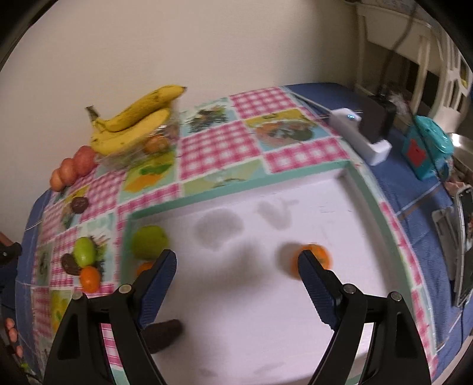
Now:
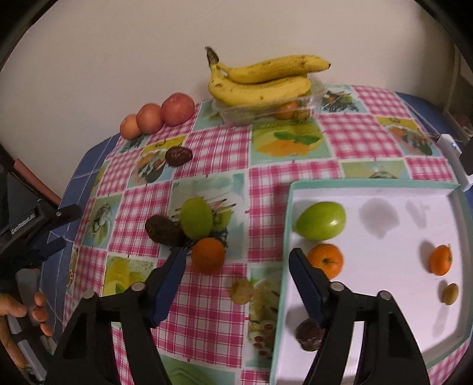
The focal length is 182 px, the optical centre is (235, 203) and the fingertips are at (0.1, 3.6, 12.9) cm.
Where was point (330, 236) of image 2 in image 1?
[151, 256]
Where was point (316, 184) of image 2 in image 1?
[148, 211]
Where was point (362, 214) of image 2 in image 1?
[197, 229]
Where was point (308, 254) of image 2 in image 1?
[135, 272]
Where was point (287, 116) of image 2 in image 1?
[154, 149]
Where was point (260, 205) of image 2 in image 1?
[121, 236]
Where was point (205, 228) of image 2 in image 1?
[89, 260]
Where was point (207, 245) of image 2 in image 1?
[85, 273]
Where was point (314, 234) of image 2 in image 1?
[140, 255]
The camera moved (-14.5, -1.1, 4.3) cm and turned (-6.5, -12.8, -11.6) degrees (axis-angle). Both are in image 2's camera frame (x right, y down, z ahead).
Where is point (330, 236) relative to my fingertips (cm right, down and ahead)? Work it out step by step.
In image 1: (151, 256)
Lens distortion: too large to triangulate
Depth by eye ≈ 15.1 cm
Right of the camera ≈ 8.8 cm
Down from the camera ≈ 3.1 cm
Offset = (right, down, depth) − fingertips = (8.8, 3.1, 15.1) − (0.1, 3.6, 12.9) = (8.7, -0.5, 2.2) cm
Would the fingertips close on that exact spot? no
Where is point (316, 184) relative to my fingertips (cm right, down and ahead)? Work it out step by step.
In image 1: (148, 211)
Lens distortion: too large to triangulate
Depth by eye ≈ 18.0 cm
Right of the camera ≈ 8.6 cm
Down from the camera ≈ -2.1 cm
Offset = (right, down, depth) − fingertips = (8.6, -2.1, 18.0) − (0.1, 3.6, 12.9) = (8.5, -5.7, 5.1) cm
Would the fingertips close on that exact spot? no
